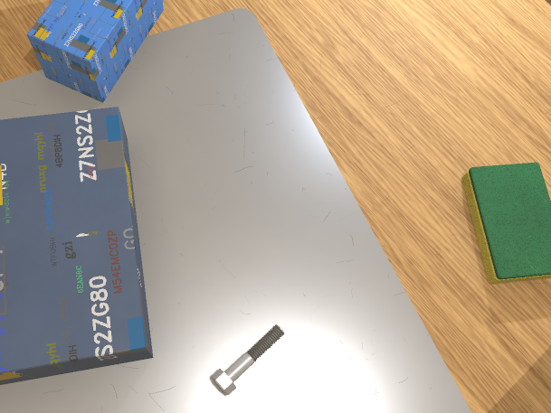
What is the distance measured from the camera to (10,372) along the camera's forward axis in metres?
0.44

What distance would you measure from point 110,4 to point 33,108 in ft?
0.43

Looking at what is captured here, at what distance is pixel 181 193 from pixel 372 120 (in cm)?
21.3

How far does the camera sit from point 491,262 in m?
0.56

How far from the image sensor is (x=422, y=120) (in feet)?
2.06

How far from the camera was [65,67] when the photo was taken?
0.56 meters

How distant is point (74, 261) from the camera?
1.547ft

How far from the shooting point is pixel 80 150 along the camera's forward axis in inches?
19.94

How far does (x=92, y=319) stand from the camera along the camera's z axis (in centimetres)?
45.7

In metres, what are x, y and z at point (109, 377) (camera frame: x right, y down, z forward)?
(-0.141, 0.144, 0.502)

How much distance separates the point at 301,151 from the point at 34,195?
0.25m

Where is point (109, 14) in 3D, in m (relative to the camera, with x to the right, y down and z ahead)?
(-0.154, -0.178, 0.549)

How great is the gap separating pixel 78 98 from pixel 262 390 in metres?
0.34

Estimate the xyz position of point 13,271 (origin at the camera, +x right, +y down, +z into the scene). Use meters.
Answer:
(-0.205, 0.051, 0.464)

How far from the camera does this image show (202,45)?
0.63m

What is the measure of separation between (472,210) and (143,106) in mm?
344

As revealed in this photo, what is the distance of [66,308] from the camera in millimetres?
458
